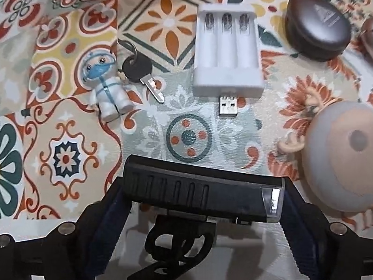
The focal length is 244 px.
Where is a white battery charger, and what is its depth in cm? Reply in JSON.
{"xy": [228, 55], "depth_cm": 17.2}
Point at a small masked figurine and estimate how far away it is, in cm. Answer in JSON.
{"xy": [104, 83], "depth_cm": 15.3}
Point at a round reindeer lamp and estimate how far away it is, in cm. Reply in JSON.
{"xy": [351, 158], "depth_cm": 11.8}
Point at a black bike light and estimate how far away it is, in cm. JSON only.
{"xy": [201, 194], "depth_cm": 9.5}
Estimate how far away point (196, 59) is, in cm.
16.9
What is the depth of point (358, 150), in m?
0.118
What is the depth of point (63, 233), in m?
0.067
